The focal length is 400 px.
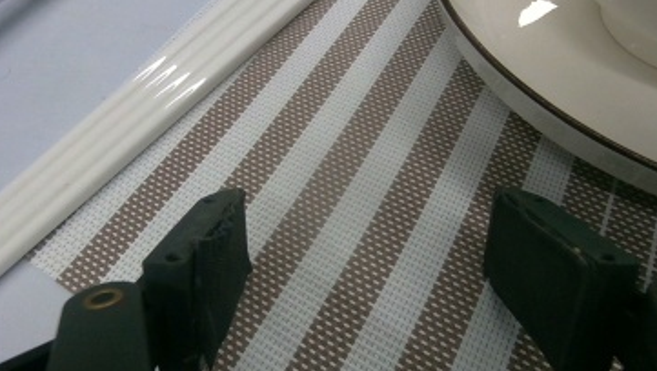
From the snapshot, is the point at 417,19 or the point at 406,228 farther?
the point at 417,19

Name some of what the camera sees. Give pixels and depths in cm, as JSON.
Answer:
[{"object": "plate", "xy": [563, 84], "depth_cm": 13.0}, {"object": "chopsticks", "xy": [128, 139], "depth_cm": 12.7}]

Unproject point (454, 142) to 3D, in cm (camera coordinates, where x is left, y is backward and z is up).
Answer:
(-4.0, -12.4, 1.3)

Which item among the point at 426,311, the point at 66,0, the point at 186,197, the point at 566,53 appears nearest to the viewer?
the point at 426,311

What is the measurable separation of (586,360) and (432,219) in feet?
0.17

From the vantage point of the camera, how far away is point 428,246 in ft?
0.35

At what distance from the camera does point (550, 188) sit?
0.12 metres

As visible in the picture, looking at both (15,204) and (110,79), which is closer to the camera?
(15,204)

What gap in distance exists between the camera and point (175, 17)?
0.16 meters

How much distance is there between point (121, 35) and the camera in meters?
0.16

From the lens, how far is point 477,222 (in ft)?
0.36

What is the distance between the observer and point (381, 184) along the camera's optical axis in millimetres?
118

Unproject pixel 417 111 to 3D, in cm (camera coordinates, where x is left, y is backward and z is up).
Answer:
(-3.0, -13.1, 2.4)

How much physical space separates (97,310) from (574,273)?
2.89 inches

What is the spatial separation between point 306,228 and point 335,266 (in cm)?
1.4

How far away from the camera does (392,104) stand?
0.13 metres

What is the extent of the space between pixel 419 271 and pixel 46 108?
0.14 meters

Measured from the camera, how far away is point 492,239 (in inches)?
3.37
